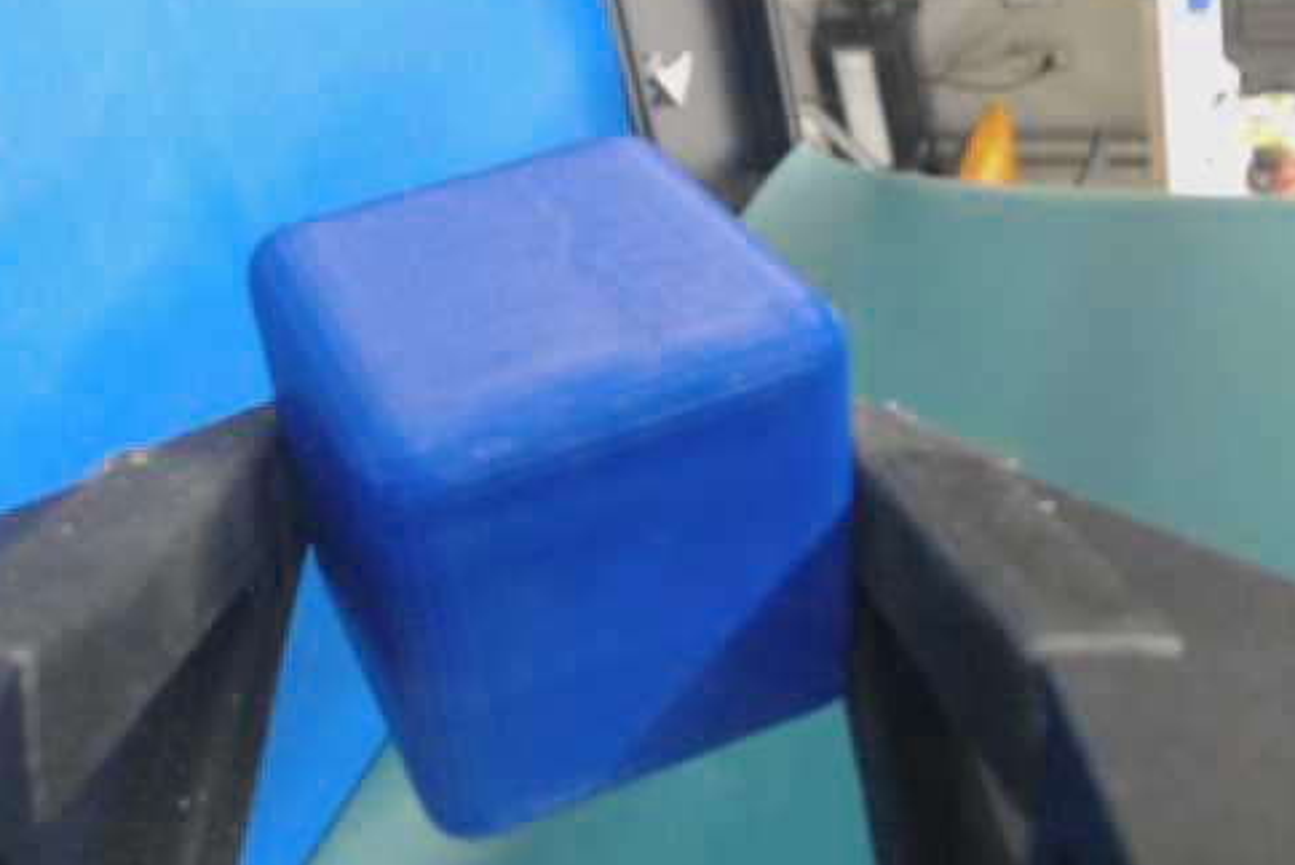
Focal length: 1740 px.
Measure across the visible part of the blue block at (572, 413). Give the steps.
Physical size ≈ 5.1 cm
Edges: (503, 169), (672, 761)
Apparent size = √((672 − 503)² + (761 − 169)²) = 616 px
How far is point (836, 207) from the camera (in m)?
0.903
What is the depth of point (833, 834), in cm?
59.1
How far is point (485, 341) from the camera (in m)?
0.126
